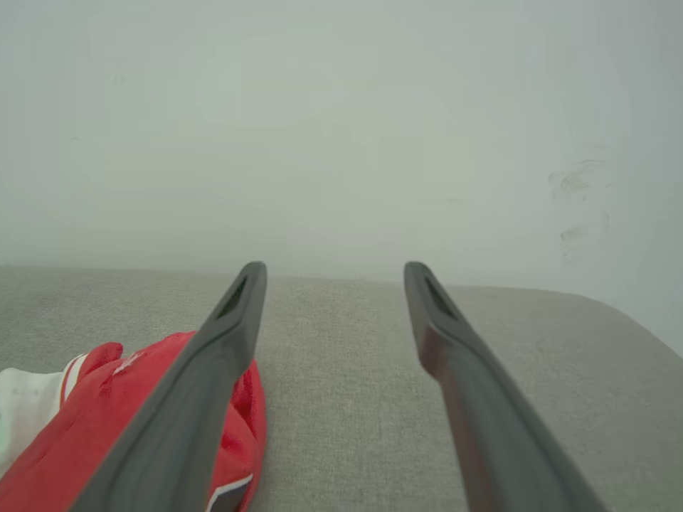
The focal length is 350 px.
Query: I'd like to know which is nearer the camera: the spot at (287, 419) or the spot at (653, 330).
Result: The spot at (287, 419) is in front.
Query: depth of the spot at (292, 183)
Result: About 58.8 centimetres from the camera.
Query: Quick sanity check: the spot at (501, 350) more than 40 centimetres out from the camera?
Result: No
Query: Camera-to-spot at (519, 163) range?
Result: I'd say 56.0 centimetres.
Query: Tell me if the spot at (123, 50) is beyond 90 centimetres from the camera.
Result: No
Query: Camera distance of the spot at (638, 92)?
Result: The spot at (638, 92) sits about 51.2 centimetres away.
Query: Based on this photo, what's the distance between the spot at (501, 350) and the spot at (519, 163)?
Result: roughly 35.3 centimetres
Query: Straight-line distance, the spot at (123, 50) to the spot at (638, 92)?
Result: They're about 79.6 centimetres apart.
